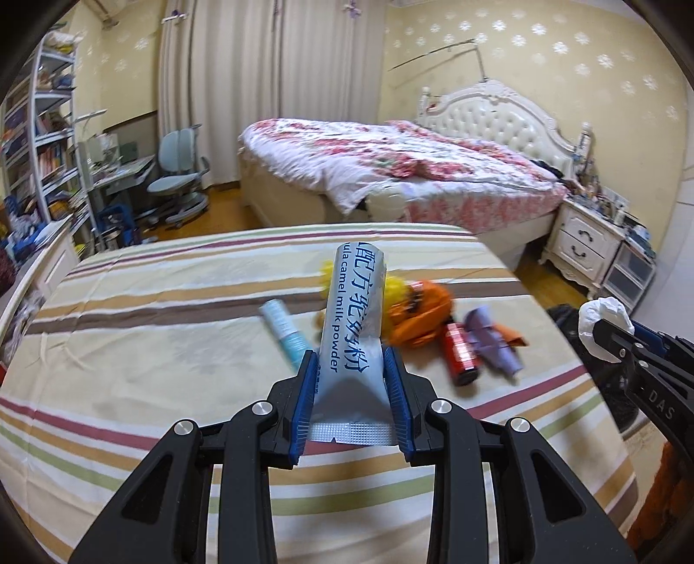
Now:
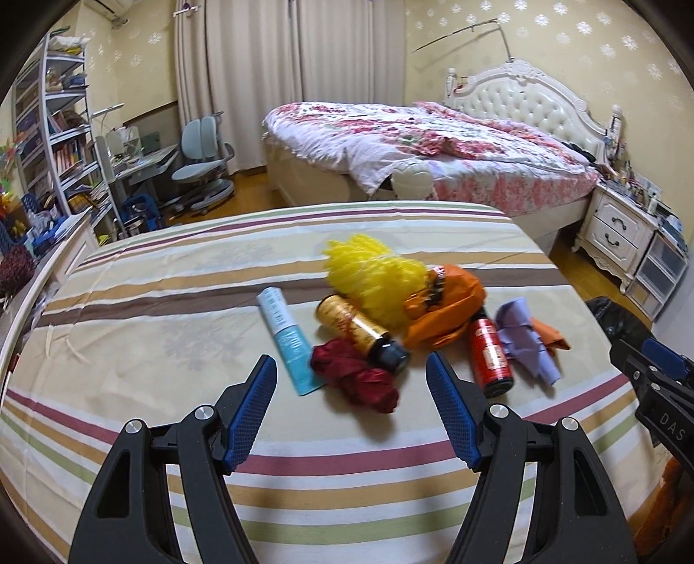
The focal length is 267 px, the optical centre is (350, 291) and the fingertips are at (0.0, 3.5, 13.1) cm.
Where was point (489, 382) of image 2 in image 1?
[459, 371]
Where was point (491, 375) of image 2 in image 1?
[460, 366]
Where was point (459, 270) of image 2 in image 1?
[432, 284]
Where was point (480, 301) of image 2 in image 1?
[450, 309]
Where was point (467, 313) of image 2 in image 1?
[440, 319]
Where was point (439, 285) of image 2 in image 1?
[418, 296]
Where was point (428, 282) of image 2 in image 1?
[408, 294]
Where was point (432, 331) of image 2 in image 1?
[412, 333]
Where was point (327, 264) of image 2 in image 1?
[322, 280]
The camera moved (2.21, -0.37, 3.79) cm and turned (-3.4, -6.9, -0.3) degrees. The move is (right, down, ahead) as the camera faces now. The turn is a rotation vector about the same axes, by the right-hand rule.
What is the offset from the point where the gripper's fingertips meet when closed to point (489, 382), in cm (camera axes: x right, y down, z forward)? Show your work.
Match in image 1: (459, 371)
Lens distortion: too large to triangulate
Estimated depth ≈ 13.8 cm
Right of the camera ≈ 8.3 cm
Down from the camera ≈ 5.4 cm
Offset = (right, down, depth) − fingertips = (8.3, 5.4, 13.8) − (0.0, 3.5, 13.1) = (8.3, 1.9, 0.7) cm
Would closing now pinch that exact spot? no
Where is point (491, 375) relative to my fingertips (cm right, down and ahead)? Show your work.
Match in image 1: (460, 366)
Lens distortion: too large to triangulate
Estimated depth ≈ 13.9 cm
Right of the camera ≈ 8.5 cm
Down from the camera ≈ 5.0 cm
Offset = (right, down, depth) − fingertips = (8.5, 5.0, 13.9) − (0.0, 3.5, 13.1) = (8.5, 1.5, 0.8) cm
Would closing now pinch that exact spot? no
